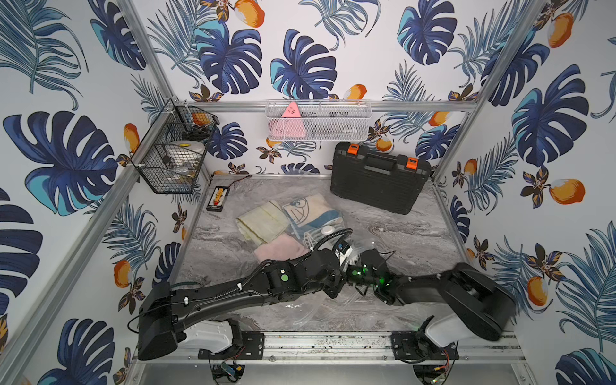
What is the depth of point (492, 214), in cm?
89.3
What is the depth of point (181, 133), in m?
0.949
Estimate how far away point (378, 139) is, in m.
1.100
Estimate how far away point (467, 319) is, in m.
0.465
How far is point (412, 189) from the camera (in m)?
0.933
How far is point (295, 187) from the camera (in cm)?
120.5
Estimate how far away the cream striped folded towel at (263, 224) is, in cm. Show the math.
Real size ≈ 19.1 cm
Opposite edges: (243, 235), (283, 212)
Size in pixels = √((283 - 243)² + (235 - 212)²) = 46 px
Focal length ≈ 240 px
Depth = focal length · real size / size in pixels = 240 · 19.1 / 46 = 99.7 cm
